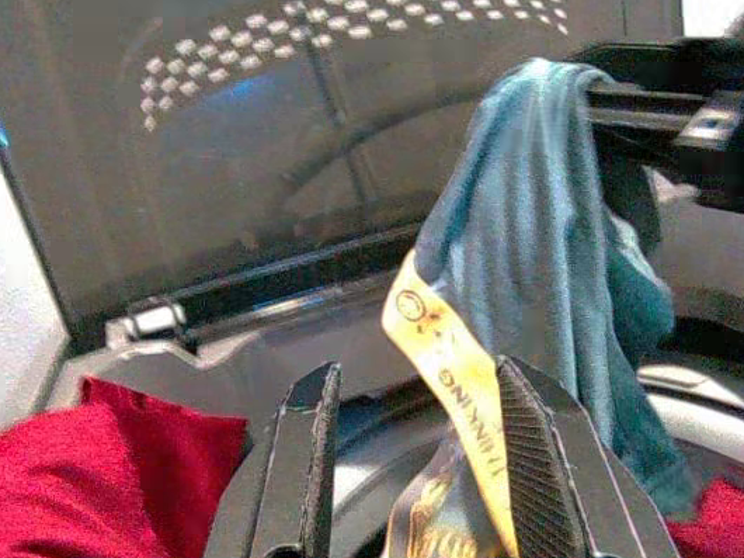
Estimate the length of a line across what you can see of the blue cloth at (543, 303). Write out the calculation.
Actual size ≈ 6.9 cm
Endpoints: (467, 326), (653, 271)
Apparent size = √((653 - 467)² + (326 - 271)²) = 194 px
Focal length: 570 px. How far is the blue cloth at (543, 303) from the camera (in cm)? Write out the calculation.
Distance from the camera = focal length × actual size / apparent size = 570 × 6.9 / 194 = 20.3 cm
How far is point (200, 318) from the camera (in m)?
0.361
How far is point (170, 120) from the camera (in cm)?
34.5
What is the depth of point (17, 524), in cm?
20.1
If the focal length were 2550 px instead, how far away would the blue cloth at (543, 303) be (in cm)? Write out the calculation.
Distance from the camera = focal length × actual size / apparent size = 2550 × 6.9 / 194 = 90.7 cm
